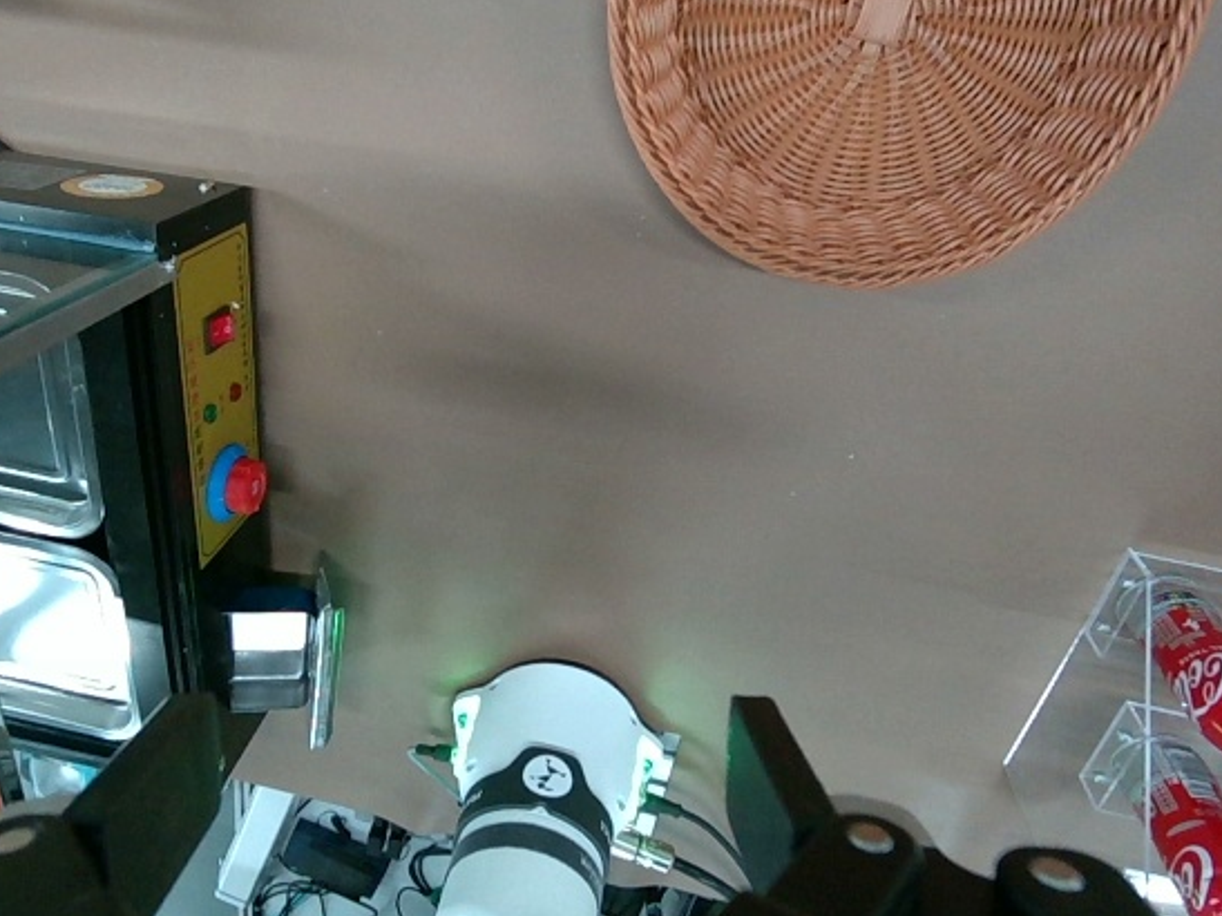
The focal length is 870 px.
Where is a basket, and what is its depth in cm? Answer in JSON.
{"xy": [896, 74], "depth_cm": 49.5}
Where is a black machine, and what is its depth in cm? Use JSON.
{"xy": [202, 443], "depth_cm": 58.6}
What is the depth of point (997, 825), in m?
0.741
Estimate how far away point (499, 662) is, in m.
0.755
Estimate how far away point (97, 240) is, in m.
0.498
